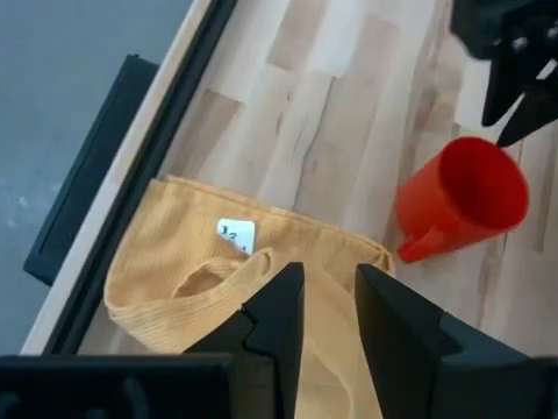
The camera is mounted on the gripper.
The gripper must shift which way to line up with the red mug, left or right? right
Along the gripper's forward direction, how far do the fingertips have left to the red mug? 26.8 centimetres
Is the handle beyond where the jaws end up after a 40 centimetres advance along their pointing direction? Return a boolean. false
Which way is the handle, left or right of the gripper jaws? right
